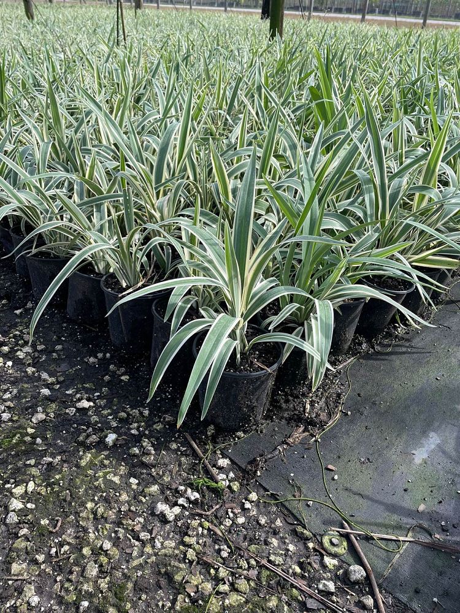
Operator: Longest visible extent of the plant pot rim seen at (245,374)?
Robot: 15.6 centimeters
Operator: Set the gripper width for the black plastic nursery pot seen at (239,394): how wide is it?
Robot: 18.3 centimeters
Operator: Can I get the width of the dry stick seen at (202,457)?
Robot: 0.9 centimeters
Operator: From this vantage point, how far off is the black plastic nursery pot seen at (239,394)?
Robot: 109.6 centimeters
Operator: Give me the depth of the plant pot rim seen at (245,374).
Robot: 106.5 centimeters
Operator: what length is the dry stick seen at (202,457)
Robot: 11.1 centimeters
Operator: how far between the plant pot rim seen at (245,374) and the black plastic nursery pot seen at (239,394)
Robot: 5.1 centimeters
